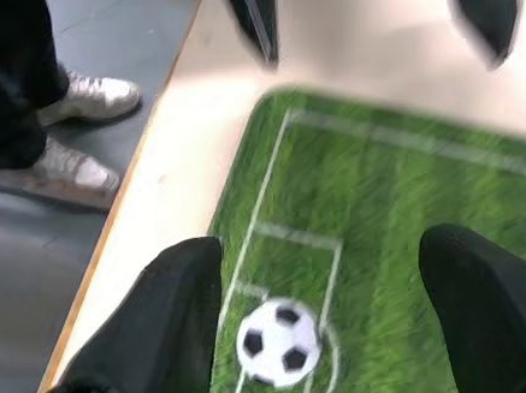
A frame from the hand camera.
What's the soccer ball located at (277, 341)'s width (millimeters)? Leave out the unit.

24

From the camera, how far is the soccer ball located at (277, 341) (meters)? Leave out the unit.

0.139

